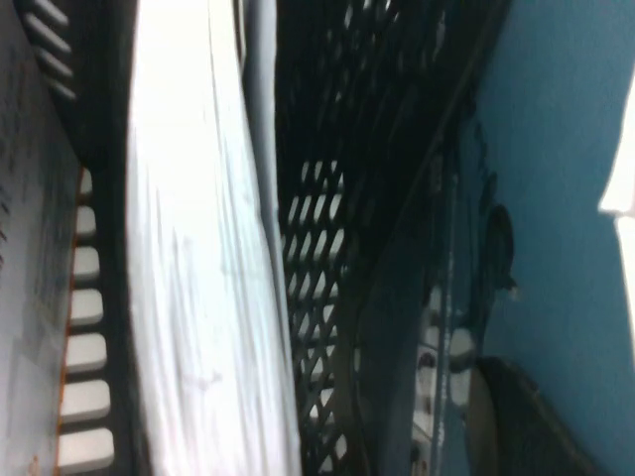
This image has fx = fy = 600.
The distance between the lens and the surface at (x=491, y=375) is 10 centimeters.
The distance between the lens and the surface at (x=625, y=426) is 8 centimeters.
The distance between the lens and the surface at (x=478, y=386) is 10 centimeters.
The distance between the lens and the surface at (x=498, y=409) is 9 centimeters.
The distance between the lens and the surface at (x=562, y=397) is 9 centimeters.
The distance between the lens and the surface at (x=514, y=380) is 10 centimeters.
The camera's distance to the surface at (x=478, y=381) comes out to 11 centimeters.
